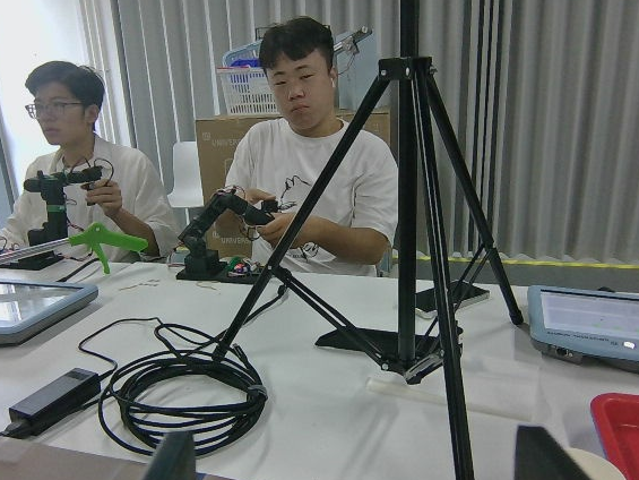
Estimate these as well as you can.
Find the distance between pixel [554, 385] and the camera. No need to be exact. 70 cm or so.
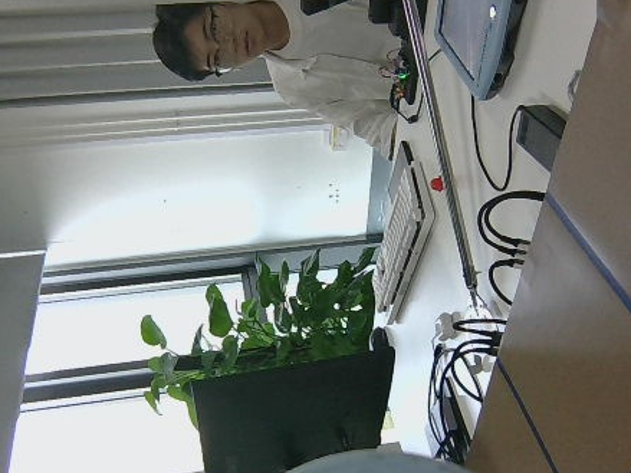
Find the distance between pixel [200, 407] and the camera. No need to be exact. 100 cm or so.
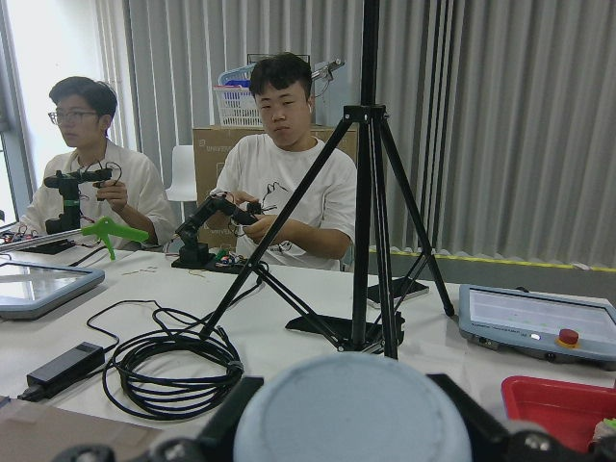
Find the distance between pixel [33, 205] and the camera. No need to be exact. 172 cm or so.
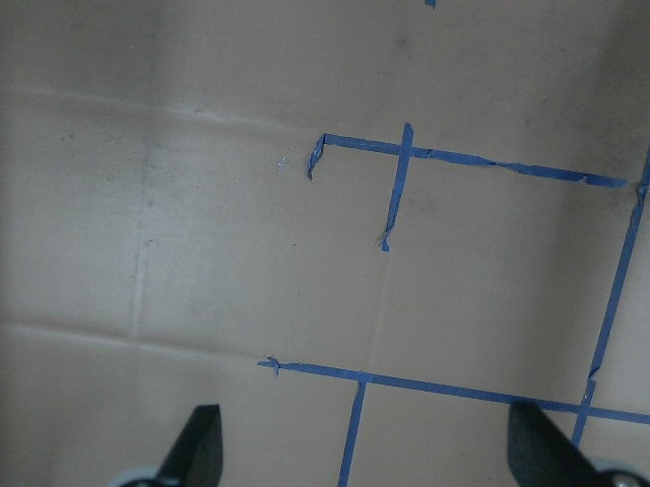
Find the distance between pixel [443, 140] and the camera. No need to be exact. 46 cm or so.
